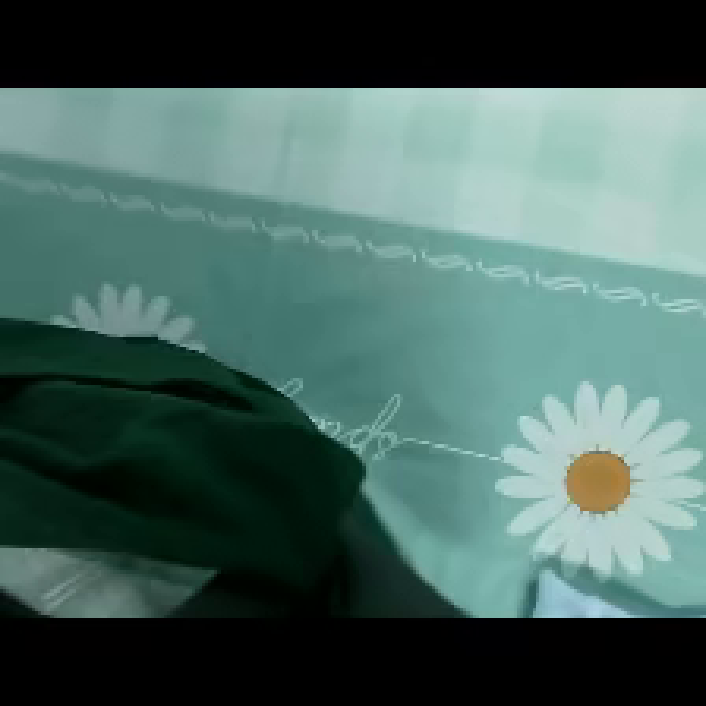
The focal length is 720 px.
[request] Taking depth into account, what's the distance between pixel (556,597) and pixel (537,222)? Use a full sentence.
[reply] The distance of pixel (556,597) from pixel (537,222) is about 0.231 m.
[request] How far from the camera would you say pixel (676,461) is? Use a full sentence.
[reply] In this image, the depth of pixel (676,461) is roughly 0.438 m.
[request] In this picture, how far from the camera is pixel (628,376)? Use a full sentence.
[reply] The camera sees pixel (628,376) at a depth of 0.441 m.
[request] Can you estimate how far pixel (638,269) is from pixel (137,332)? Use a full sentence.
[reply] Measured point to point, pixel (137,332) and pixel (638,269) are 0.321 m apart.
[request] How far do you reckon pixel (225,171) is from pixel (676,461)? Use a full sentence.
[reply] The direct distance between pixel (225,171) and pixel (676,461) works out to 0.336 m.
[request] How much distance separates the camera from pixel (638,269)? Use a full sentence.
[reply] Seen from the camera, pixel (638,269) lies at a depth of 0.440 m.
